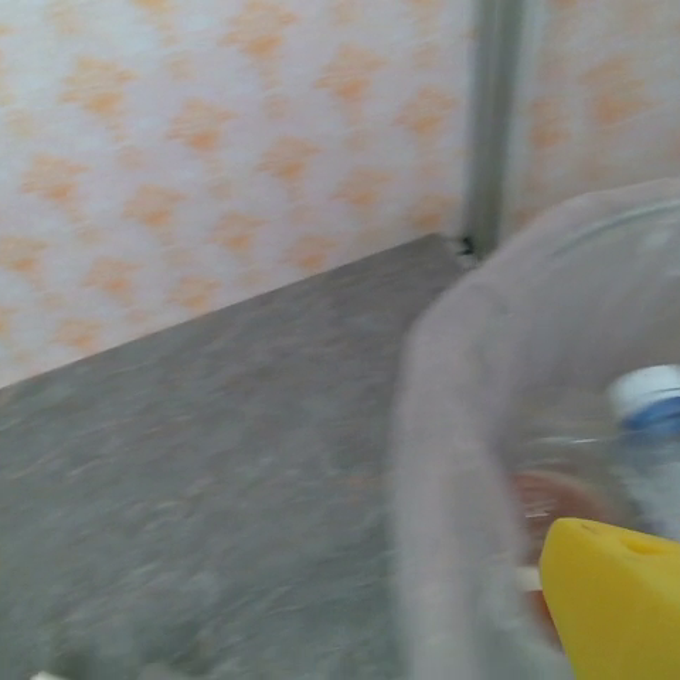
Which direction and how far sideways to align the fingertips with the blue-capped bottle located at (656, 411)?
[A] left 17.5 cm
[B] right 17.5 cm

[B] right 17.5 cm

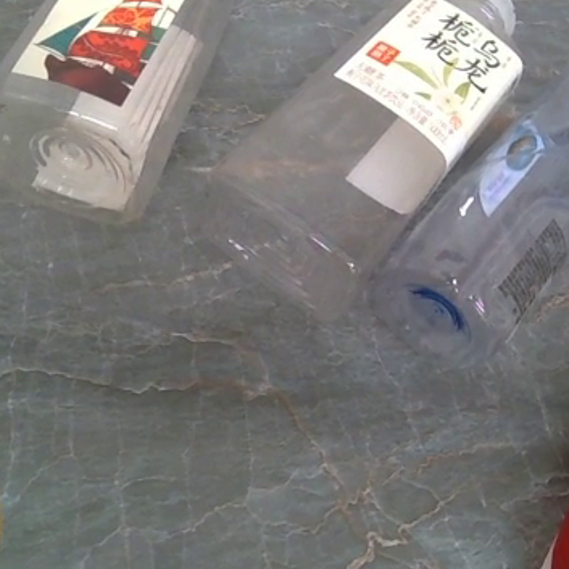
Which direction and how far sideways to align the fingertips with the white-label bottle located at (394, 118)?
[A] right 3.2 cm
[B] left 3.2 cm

[A] right 3.2 cm

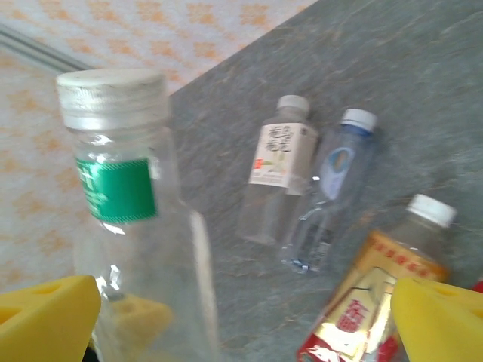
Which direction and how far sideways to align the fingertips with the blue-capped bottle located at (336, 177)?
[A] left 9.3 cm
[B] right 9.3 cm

[B] right 9.3 cm

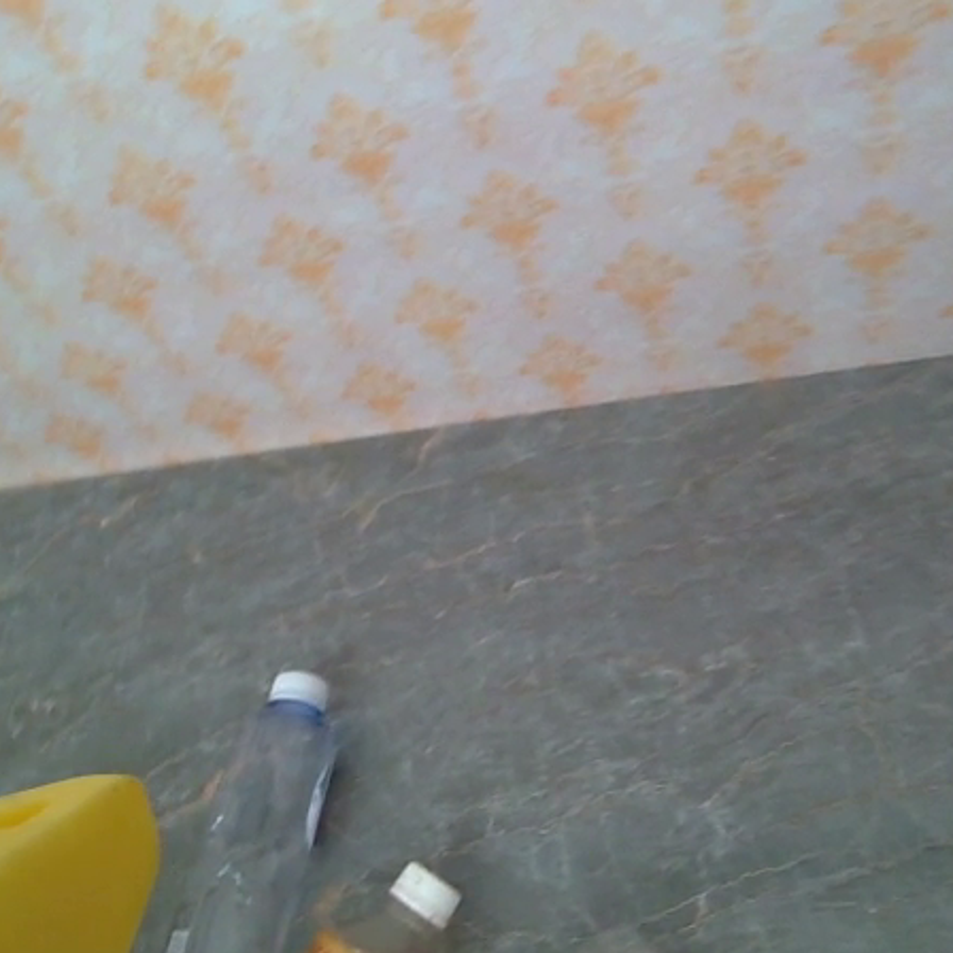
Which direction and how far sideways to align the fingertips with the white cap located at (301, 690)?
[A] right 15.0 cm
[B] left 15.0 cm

[B] left 15.0 cm

